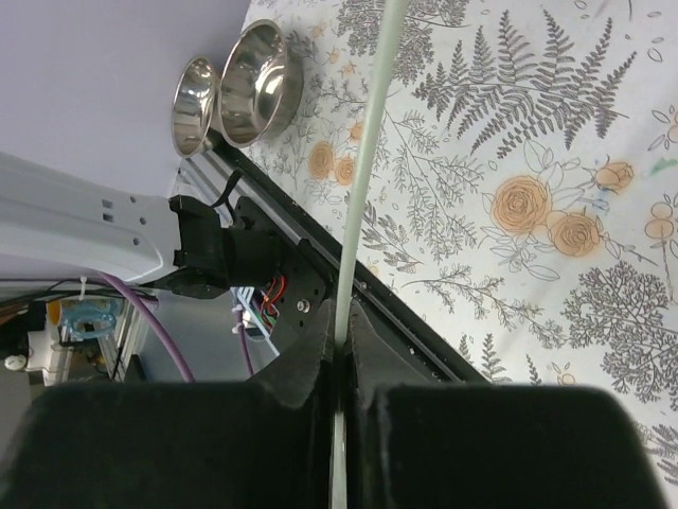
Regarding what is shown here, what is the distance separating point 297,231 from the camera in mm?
455

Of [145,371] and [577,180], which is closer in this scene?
[577,180]

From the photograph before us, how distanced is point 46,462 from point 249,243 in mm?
404

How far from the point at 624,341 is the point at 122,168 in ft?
2.18

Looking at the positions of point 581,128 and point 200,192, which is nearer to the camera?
point 581,128

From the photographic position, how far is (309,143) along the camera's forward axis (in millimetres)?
443

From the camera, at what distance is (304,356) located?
0.09m

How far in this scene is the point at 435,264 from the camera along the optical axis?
1.071 feet

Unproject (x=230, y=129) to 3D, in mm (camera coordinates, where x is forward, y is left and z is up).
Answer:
(498, 136, 155)

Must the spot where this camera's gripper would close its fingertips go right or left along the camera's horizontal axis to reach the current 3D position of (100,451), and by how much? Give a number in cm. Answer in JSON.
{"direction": "left", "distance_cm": 1.7}

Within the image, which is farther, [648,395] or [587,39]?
[587,39]

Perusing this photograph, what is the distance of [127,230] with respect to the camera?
317mm

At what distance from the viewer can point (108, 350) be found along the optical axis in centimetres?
91.4

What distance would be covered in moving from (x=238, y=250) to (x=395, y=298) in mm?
165

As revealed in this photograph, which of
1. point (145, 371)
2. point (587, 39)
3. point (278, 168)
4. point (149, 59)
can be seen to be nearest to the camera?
point (587, 39)

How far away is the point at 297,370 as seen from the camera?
0.278ft

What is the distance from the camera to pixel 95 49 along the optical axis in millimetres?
527

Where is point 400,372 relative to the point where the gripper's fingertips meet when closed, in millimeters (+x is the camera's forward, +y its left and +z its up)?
(-66, -13, -3)

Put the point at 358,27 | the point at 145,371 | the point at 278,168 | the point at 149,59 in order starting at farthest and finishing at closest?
the point at 145,371, the point at 149,59, the point at 278,168, the point at 358,27

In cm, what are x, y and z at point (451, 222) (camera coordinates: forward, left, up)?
(31.8, -8.3, 2.8)

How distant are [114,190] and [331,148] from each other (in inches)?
7.89

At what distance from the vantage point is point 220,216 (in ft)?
1.84

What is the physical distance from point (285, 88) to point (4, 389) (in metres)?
2.59

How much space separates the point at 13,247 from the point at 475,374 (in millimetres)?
330

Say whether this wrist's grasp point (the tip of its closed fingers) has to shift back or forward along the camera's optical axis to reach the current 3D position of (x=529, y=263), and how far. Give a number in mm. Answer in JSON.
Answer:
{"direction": "forward", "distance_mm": 126}

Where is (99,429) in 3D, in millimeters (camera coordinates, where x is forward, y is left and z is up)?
(32, 19, -13)

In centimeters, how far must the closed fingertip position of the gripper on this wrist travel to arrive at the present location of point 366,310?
23.0
